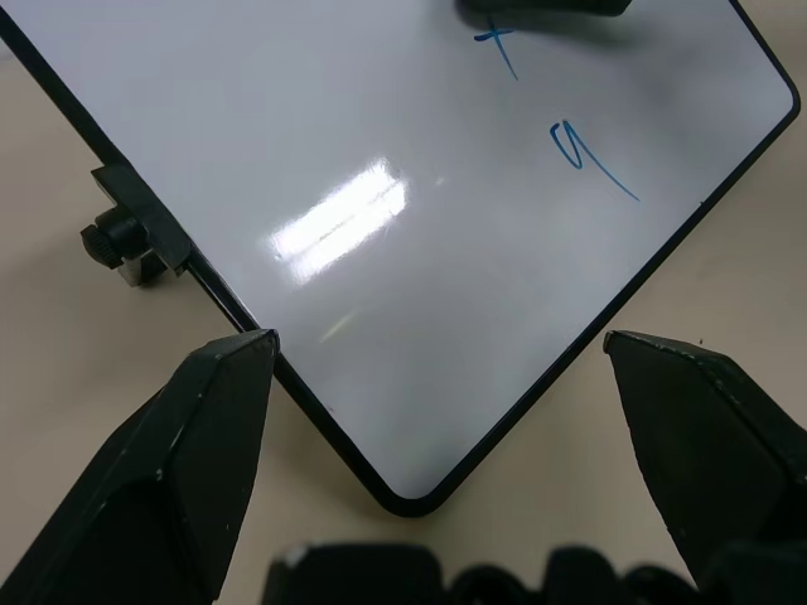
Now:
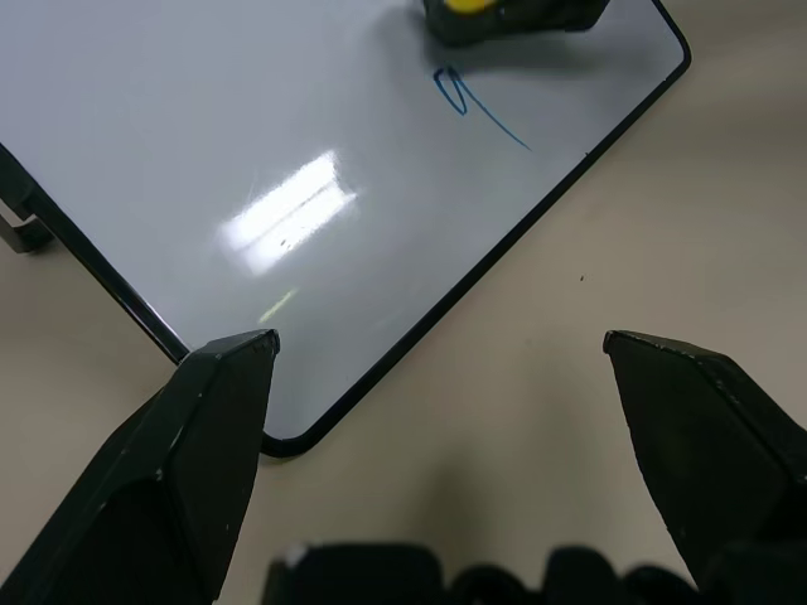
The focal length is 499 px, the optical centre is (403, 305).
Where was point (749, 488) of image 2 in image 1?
on the gripper
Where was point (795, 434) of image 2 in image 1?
on the gripper
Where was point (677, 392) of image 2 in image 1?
on the gripper
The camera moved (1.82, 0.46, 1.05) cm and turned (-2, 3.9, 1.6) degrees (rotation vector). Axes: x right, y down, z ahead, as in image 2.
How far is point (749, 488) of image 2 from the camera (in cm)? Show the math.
Same point in image 1: it moves with the camera, so can't triangulate
Depth by eye ≈ 6.3 cm
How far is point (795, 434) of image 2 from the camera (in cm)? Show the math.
Same point in image 1: it moves with the camera, so can't triangulate
Depth by eye ≈ 6.2 cm
